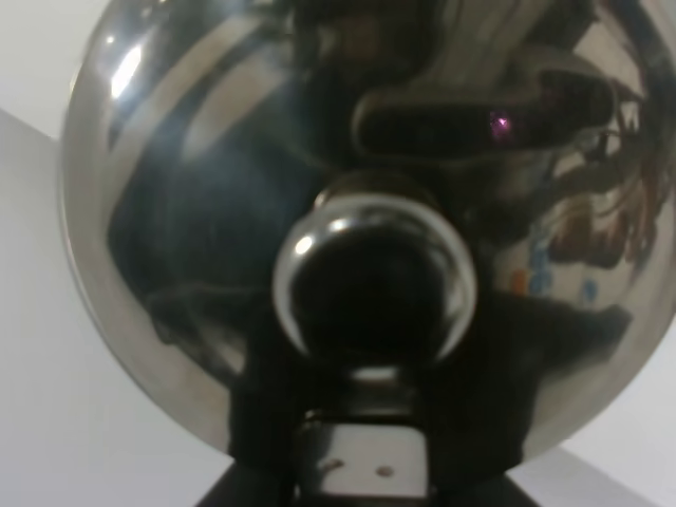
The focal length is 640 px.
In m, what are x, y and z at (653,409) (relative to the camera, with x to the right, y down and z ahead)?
(0.168, 0.082, 0.350)

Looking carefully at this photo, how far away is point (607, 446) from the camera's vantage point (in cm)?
41.6

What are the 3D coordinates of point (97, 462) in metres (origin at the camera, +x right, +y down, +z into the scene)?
(-0.153, 0.127, 0.403)

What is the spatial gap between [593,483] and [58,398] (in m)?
0.361

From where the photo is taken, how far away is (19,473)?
1.263 ft

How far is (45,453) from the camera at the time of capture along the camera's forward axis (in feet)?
1.290

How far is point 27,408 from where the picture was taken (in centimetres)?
39.6

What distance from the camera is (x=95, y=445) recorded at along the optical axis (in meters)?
0.405

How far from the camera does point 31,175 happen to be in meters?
0.442

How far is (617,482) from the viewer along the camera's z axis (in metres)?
0.448

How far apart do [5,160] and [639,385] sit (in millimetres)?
416

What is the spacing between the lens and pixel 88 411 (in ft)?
1.340

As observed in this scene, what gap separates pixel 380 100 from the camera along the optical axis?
0.095 meters

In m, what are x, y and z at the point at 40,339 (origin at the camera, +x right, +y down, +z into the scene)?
(-0.192, 0.052, 0.411)

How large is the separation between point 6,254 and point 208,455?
0.186m

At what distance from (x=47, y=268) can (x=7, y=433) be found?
0.347 feet

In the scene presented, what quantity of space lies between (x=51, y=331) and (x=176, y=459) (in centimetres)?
11.6
